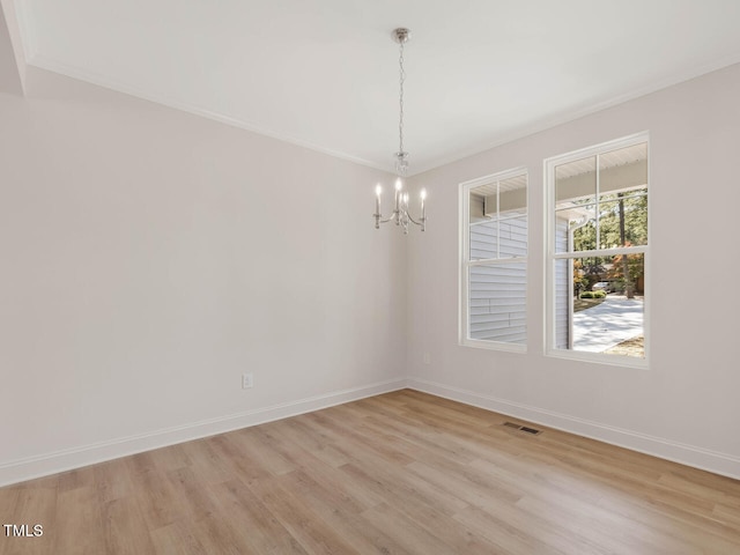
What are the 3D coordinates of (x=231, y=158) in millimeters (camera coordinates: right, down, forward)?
(-1270, -1089, 3451)

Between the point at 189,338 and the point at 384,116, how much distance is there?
2.60 m

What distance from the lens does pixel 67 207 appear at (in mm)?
2688

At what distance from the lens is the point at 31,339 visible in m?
2.54

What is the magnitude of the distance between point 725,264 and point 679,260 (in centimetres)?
25

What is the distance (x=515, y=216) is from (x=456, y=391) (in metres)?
2.03

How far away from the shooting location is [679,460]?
2.71m

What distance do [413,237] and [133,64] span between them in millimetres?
3315

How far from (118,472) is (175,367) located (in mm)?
801

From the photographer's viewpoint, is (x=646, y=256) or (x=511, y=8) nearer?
(x=511, y=8)

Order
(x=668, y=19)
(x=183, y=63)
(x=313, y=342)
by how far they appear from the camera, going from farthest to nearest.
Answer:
(x=313, y=342)
(x=183, y=63)
(x=668, y=19)

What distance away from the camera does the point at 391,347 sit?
4.76 meters

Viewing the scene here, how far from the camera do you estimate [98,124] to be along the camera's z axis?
281cm

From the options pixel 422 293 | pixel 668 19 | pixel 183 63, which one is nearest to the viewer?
pixel 668 19

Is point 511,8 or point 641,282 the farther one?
point 641,282

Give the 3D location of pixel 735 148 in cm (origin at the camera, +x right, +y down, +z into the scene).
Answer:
(249, -88, 256)

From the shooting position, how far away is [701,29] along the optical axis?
2305 mm

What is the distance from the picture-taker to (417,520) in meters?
2.05

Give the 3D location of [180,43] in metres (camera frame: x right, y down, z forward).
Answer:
(-1.23, -1.52, 2.45)

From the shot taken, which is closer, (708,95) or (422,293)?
(708,95)

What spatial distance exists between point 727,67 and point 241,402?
457cm

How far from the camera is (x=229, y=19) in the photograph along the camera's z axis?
2.24 meters

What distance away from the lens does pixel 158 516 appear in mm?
2102
